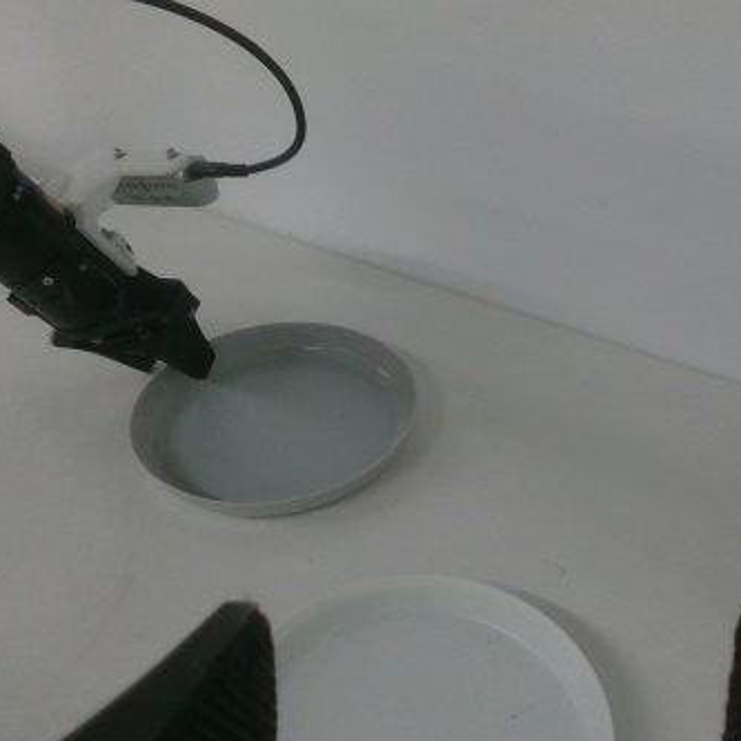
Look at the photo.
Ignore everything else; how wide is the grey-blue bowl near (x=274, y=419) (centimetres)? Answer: about 18.2 centimeters
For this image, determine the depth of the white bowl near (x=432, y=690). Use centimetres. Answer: about 51.2 centimeters
